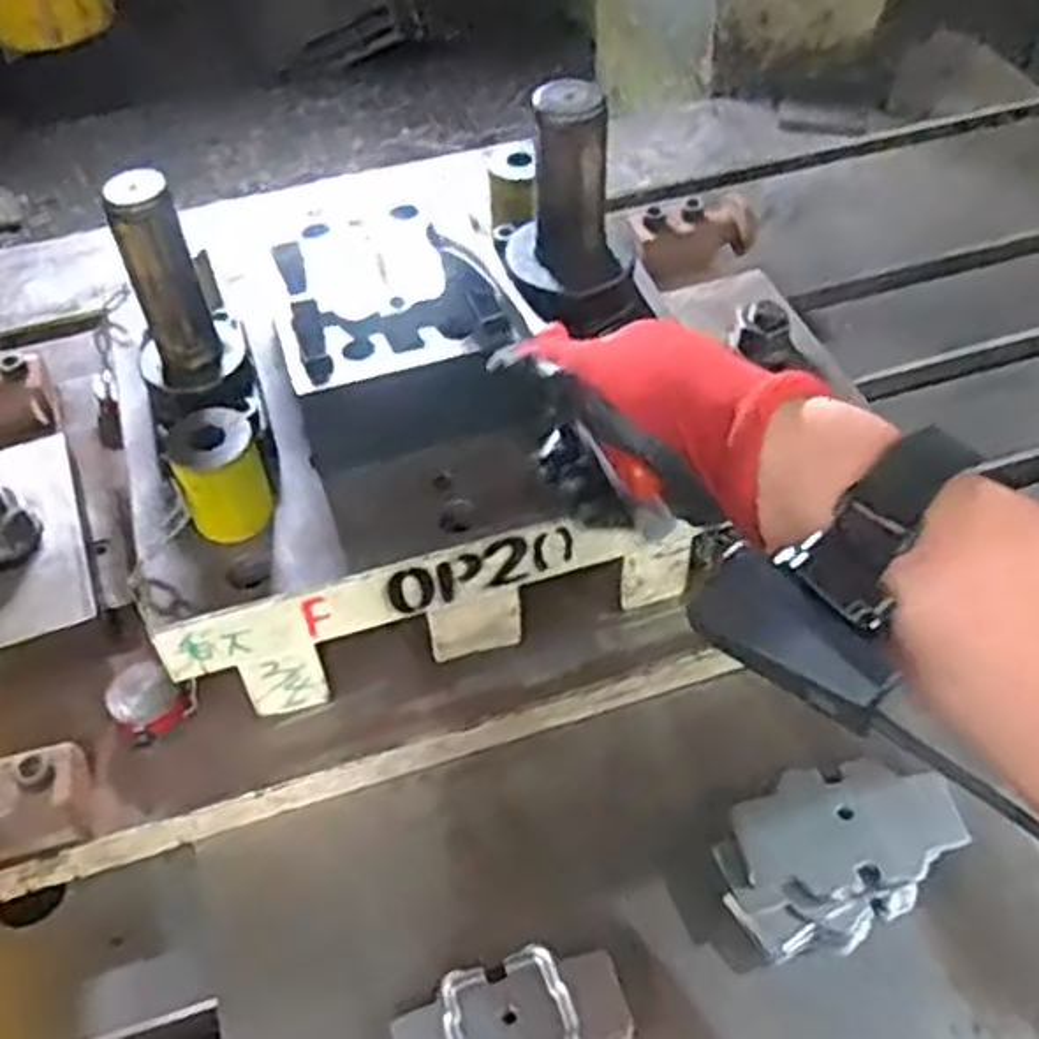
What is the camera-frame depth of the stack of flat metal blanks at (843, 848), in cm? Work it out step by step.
Edges: (735, 922), (945, 780)
Real size across the line of sight ~ 12.3 cm
Size in pixels = sqrt((945 - 735)**2 + (922 - 780)**2) = 254 px
Focal length ~ 1080 px
Distance = focal length * real size / size in pixels = 1080 * 12.3 / 254 = 52.3 cm
